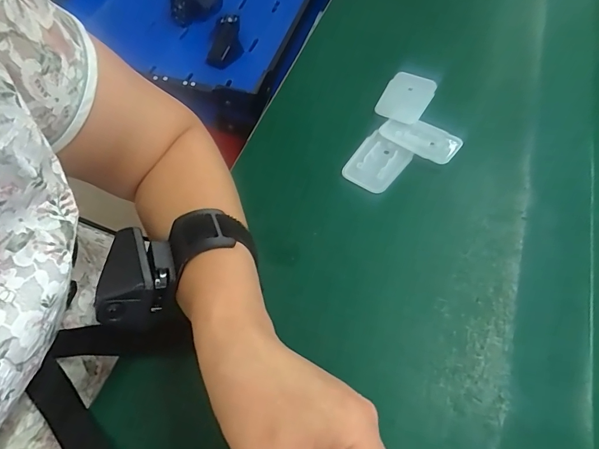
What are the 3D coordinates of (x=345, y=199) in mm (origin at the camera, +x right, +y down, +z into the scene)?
(39, -22, 335)

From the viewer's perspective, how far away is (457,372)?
0.255m

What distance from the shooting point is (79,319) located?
0.999ft

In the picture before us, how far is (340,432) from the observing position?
165mm

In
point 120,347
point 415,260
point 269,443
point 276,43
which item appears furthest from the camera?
point 276,43

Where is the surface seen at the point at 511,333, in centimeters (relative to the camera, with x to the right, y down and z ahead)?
(14.3, 7.4, 26.6)

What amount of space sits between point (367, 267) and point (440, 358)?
0.080 metres

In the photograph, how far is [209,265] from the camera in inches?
8.53

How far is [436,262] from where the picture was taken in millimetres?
297

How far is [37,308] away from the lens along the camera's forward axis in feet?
0.656

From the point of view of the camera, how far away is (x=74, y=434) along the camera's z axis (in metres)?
0.250

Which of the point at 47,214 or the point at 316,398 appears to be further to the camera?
the point at 47,214

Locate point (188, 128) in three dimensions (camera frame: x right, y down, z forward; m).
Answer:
(-0.083, -0.072, 0.293)

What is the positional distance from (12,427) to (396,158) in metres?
0.344

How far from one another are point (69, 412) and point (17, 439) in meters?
0.034

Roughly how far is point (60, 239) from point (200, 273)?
7.8 centimetres

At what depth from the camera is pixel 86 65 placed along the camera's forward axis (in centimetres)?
21.6

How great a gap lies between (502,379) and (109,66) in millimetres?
320

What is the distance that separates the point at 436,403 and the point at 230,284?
15.1cm

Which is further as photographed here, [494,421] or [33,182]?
[494,421]

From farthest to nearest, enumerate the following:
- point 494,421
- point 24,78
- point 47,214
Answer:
point 494,421
point 47,214
point 24,78

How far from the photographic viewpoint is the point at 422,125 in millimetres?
361

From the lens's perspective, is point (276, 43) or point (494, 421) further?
point (276, 43)
